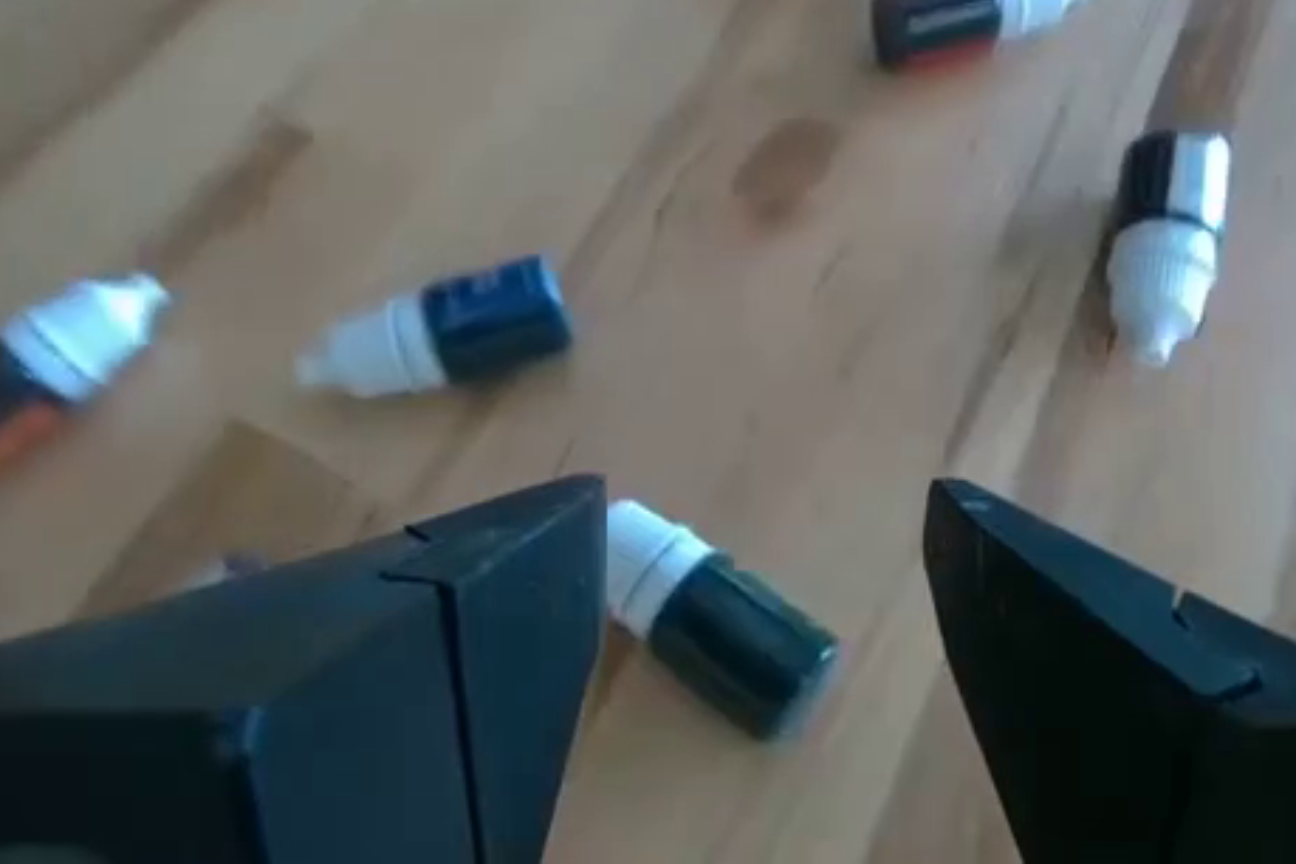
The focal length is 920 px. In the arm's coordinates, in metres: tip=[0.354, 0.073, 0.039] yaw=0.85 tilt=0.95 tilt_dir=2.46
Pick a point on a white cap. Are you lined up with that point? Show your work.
White cap: at (650, 560)
Spot straight below the gripper: (775, 604)
Gap right in the image ~ -0.019 m
Gap up in the image ~ 0.007 m
Image right, in the arm's axes = (cos(yaw), sin(yaw)) = (cos(0.85), sin(0.85)) = (0.660, 0.751)
Image up, in the arm's axes = (-sin(yaw), cos(yaw)) = (-0.751, 0.660)
Move = gap right * image right + gap up * image up = -0.019 * (0.660, 0.751) + 0.007 * (-0.751, 0.660) = (-0.018, -0.010) m
New position = tip + move = (0.354, 0.073) + (-0.018, -0.010) = (0.336, 0.063) m
Distance to move = sqrt((-0.018)**2 + (-0.010)**2) = 0.021 m
Lined up (within 0.02 m)? 0.021 >= 0.02, so no
